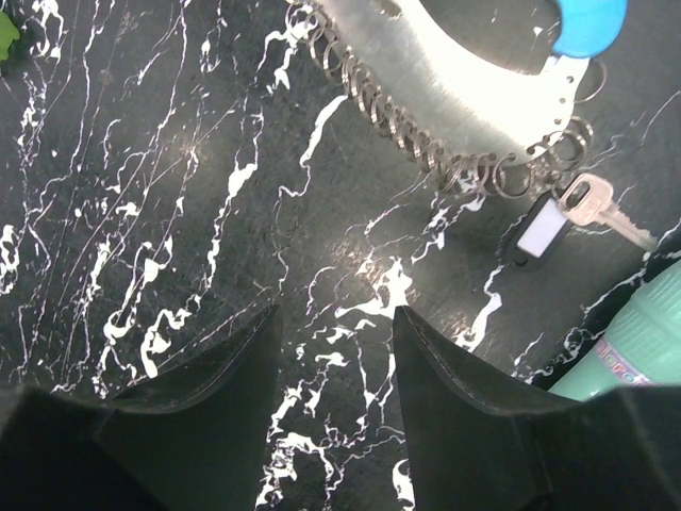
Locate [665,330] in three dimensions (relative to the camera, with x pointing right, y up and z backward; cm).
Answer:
(14.2, -3.1, -18.1)

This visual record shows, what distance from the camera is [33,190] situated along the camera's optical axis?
0.34 meters

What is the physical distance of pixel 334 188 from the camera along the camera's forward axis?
0.26m

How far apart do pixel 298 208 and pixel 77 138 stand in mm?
191

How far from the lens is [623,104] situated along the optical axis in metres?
0.20

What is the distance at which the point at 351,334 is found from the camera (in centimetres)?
27.6

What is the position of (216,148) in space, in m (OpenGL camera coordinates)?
(-0.083, 0.074, -0.278)

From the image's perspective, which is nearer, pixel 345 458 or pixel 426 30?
pixel 426 30

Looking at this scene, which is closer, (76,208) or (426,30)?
(426,30)

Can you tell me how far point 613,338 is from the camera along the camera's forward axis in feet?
0.66

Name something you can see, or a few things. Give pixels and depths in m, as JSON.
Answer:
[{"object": "silver key", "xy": [598, 209], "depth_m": 0.211}]

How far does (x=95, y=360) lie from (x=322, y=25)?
33.2 centimetres

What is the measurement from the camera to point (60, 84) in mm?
310

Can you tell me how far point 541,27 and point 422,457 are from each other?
208mm

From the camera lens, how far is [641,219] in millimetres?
208

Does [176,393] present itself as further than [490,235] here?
No

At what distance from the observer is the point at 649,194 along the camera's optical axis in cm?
20.4

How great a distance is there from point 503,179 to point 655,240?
80 mm
